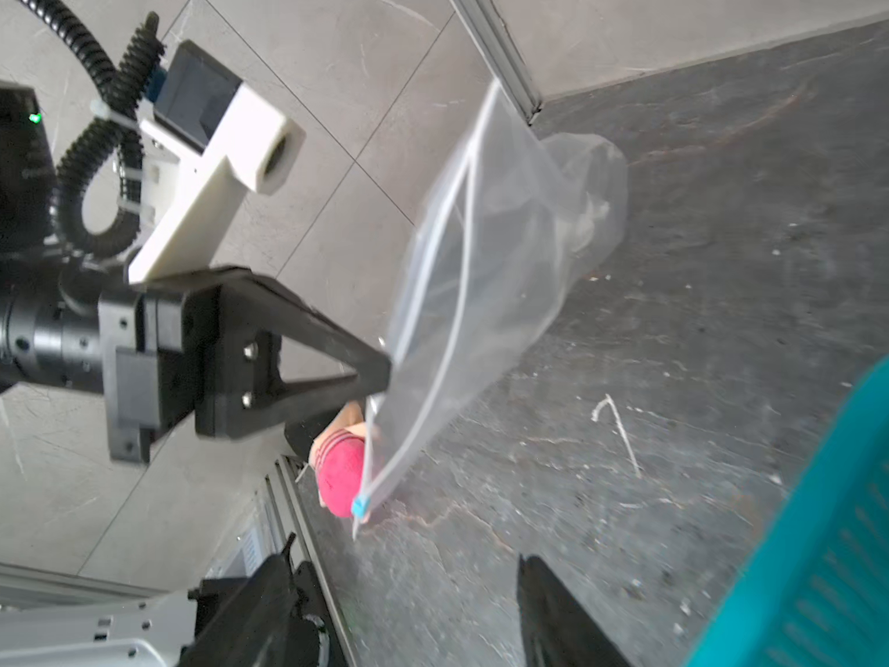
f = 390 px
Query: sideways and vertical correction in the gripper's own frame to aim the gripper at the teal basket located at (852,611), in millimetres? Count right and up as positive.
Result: [+195, -85]
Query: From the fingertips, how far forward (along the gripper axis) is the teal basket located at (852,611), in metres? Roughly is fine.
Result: 0.04
